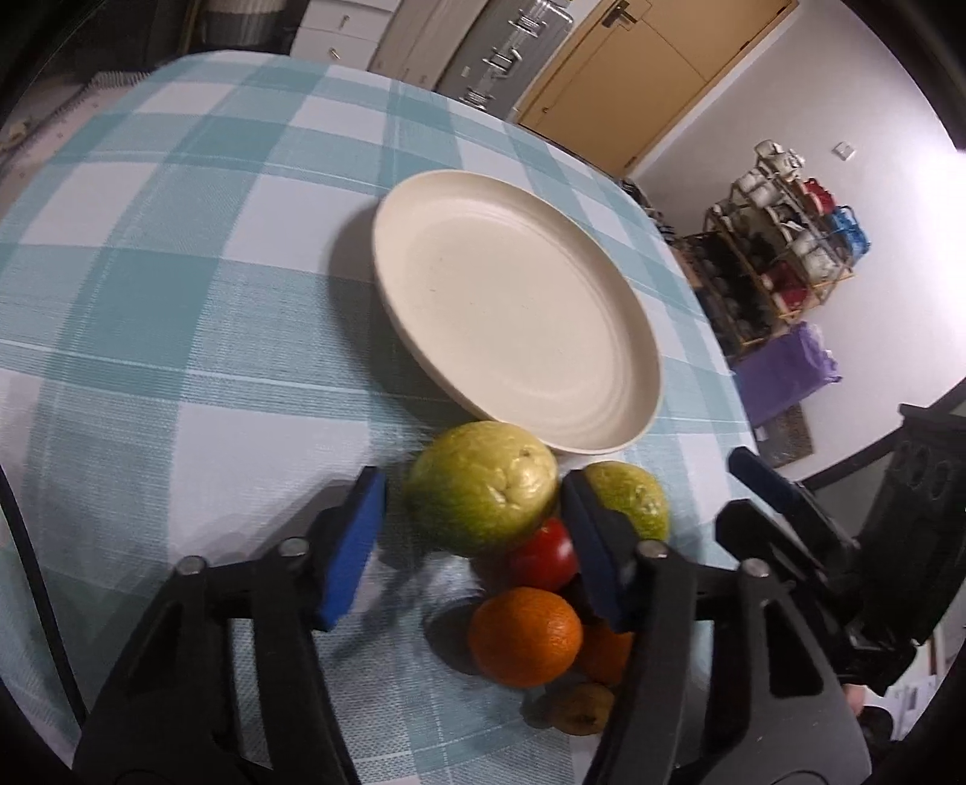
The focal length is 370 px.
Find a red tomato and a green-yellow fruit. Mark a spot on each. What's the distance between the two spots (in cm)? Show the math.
Red tomato: at (544, 563), depth ≈ 14.2 cm
Green-yellow fruit: at (481, 489), depth ≈ 10.5 cm
Gap in the image plane ≈ 5.4 cm
Depth gap = 14.2 - 10.5 = 3.7 cm
Distance = √(gap in the image plane² + depth gap²) = √(5.4² + 3.7²) = 6.5 cm
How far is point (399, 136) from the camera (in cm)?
29.3
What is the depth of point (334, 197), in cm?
21.4
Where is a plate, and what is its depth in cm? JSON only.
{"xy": [508, 304], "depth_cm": 23.8}
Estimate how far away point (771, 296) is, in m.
1.31
